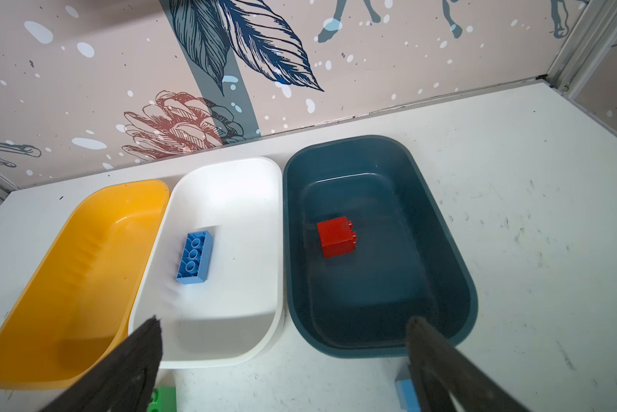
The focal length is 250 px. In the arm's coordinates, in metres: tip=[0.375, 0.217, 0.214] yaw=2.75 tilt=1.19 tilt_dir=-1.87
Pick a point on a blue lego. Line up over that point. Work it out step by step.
Blue lego: at (195, 257)
Spot straight below the gripper: (329, 382)
Offset right in the picture: about -0.159 m
Offset up in the picture: about 0.129 m
Picture right, in the arm's axes = (cos(yaw), sin(yaw)) = (cos(2.75), sin(2.75)) = (-0.924, 0.382)
Picture up, in the arm's axes = (-sin(yaw), cos(yaw)) = (-0.382, -0.924)
Move = offset right * picture right + offset up * picture up = -0.159 * (-0.924, 0.382) + 0.129 * (-0.382, -0.924) = (0.098, -0.180) m
Target = tip + move = (0.375, 0.217) + (0.098, -0.180) = (0.473, 0.037) m
Length of the move = sqrt(0.098^2 + (-0.180)^2) = 0.205 m
Lined up to begin with (within 0.02 m)? 0.205 >= 0.02, so no
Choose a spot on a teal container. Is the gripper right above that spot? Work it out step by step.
Teal container: at (372, 306)
Spot straight below the gripper: (329, 382)
Offset right in the picture: about 0.056 m
Offset up in the picture: about 0.062 m
Picture right, in the arm's axes = (cos(yaw), sin(yaw)) = (cos(2.75), sin(2.75)) = (-0.924, 0.382)
Picture up, in the arm's axes = (-sin(yaw), cos(yaw)) = (-0.382, -0.924)
Move = offset right * picture right + offset up * picture up = 0.056 * (-0.924, 0.382) + 0.062 * (-0.382, -0.924) = (-0.075, -0.036) m
Target = tip + move = (0.375, 0.217) + (-0.075, -0.036) = (0.300, 0.181) m
Length of the move = sqrt((-0.075)^2 + (-0.036)^2) = 0.083 m
Lined up (within 0.02 m)? 0.083 >= 0.02, so no
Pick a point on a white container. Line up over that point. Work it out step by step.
White container: at (239, 315)
Spot straight below the gripper: (329, 382)
Offset right in the picture: about -0.099 m
Offset up in the picture: about 0.063 m
Picture right, in the arm's axes = (cos(yaw), sin(yaw)) = (cos(2.75), sin(2.75)) = (-0.924, 0.382)
Picture up, in the arm's axes = (-sin(yaw), cos(yaw)) = (-0.382, -0.924)
Move = offset right * picture right + offset up * picture up = -0.099 * (-0.924, 0.382) + 0.063 * (-0.382, -0.924) = (0.067, -0.096) m
Target = tip + move = (0.375, 0.217) + (0.067, -0.096) = (0.442, 0.121) m
Length of the move = sqrt(0.067^2 + (-0.096)^2) = 0.117 m
Lined up to begin with (within 0.02 m)? 0.117 >= 0.02, so no
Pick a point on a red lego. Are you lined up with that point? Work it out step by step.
Red lego: at (337, 237)
Spot straight below the gripper: (329, 382)
Offset right in the picture: about 0.030 m
Offset up in the picture: about 0.128 m
Picture right, in the arm's axes = (cos(yaw), sin(yaw)) = (cos(2.75), sin(2.75)) = (-0.924, 0.382)
Picture up, in the arm's axes = (-sin(yaw), cos(yaw)) = (-0.382, -0.924)
Move = offset right * picture right + offset up * picture up = 0.030 * (-0.924, 0.382) + 0.128 * (-0.382, -0.924) = (-0.077, -0.107) m
Target = tip + move = (0.375, 0.217) + (-0.077, -0.107) = (0.298, 0.110) m
Length of the move = sqrt((-0.077)^2 + (-0.107)^2) = 0.132 m
Lined up (within 0.02 m)? 0.132 >= 0.02, so no
